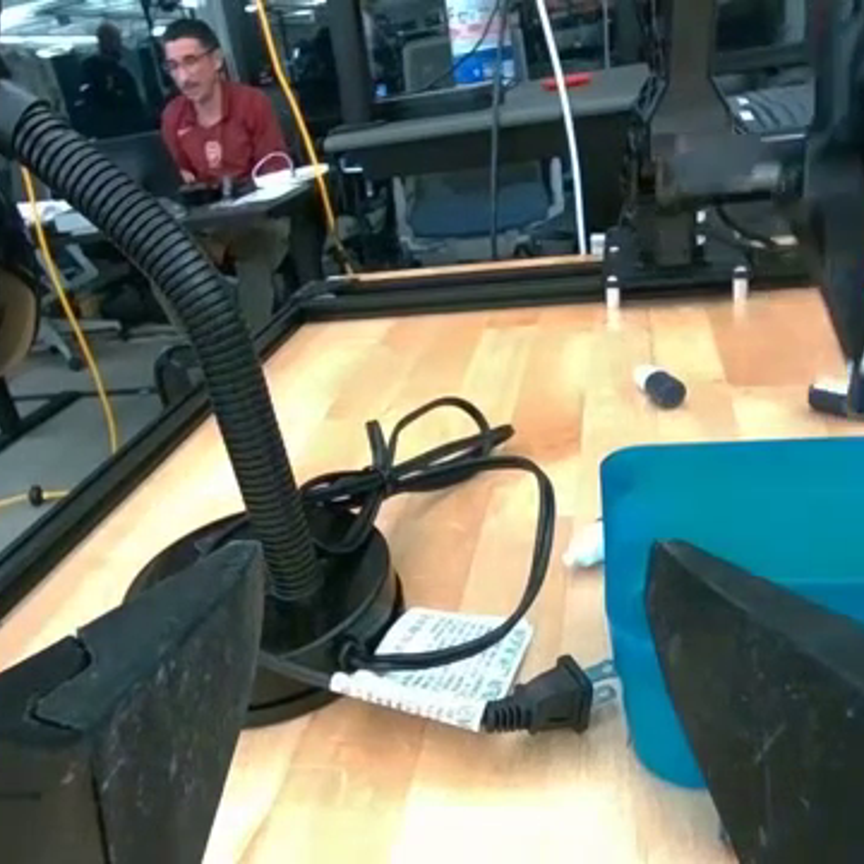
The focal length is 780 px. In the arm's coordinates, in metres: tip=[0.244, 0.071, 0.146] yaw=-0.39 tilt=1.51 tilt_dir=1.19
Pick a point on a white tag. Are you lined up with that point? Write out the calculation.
White tag: at (442, 694)
Where the gripper would land, going straight down: below the picture
Error right in the picture ≈ -0.013 m
Error up in the picture ≈ 0.126 m
Picture right, in the arm's axes = (cos(yaw), sin(yaw)) = (cos(-0.39), sin(-0.39)) = (0.925, -0.380)
Picture up, in the arm's axes = (-sin(yaw), cos(yaw)) = (0.380, 0.925)
Move = error right × picture right + error up × picture up = -0.013 × (0.925, -0.380) + 0.126 × (0.380, 0.925) = (0.036, 0.121) m
New position = tip + move = (0.244, 0.071) + (0.036, 0.121) = (0.280, 0.192) m
Length of the move = √(0.036² + 0.121²) = 0.126 m
Lined up (within 0.02 m)? 0.126 ≥ 0.02, so no
